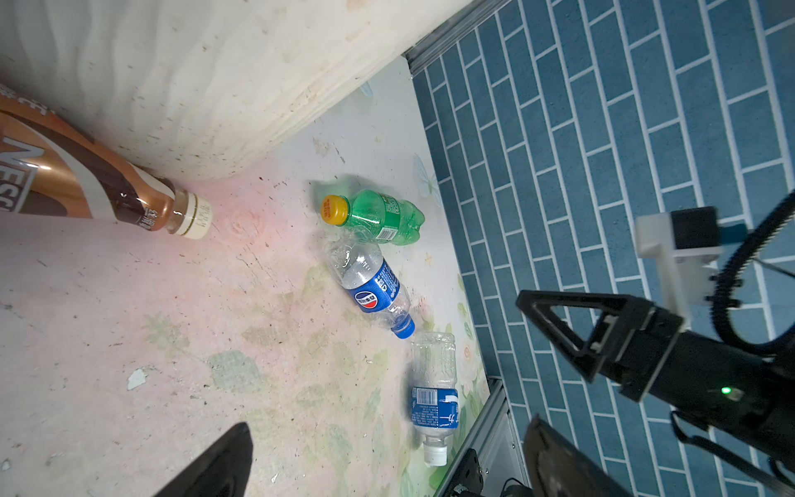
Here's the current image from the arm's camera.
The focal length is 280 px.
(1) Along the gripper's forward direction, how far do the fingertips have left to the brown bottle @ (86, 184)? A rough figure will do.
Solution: 4 in.
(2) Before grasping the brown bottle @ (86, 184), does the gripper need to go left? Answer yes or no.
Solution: Yes.
